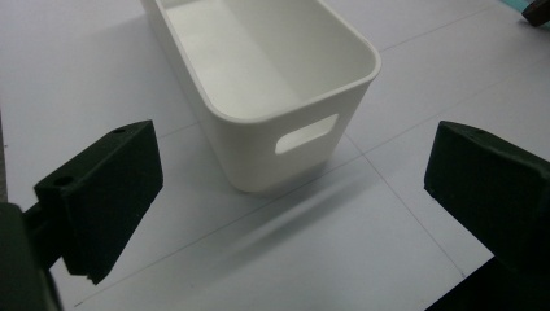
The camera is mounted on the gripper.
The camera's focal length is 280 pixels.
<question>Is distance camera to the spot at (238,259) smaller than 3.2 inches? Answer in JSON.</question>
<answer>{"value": false}</answer>
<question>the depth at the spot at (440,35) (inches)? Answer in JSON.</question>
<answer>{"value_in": 12.4}</answer>
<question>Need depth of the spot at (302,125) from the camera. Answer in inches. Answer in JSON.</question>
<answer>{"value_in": 5.8}</answer>
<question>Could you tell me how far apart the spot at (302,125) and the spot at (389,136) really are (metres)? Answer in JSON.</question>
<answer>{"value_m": 0.127}</answer>
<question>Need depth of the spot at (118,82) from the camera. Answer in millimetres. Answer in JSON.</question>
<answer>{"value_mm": 262}</answer>
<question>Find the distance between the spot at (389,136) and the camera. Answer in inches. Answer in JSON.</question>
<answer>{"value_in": 9.5}</answer>
